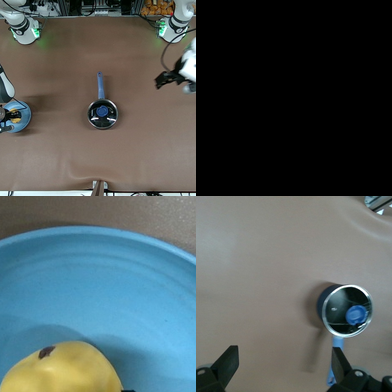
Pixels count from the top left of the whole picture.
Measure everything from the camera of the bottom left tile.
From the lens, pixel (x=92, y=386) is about 0.133m away.
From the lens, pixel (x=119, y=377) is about 0.169m away.
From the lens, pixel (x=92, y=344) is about 0.164m away.
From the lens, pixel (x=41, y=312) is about 0.159m away.
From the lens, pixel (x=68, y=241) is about 0.141m away.
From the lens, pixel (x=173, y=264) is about 0.145m away.
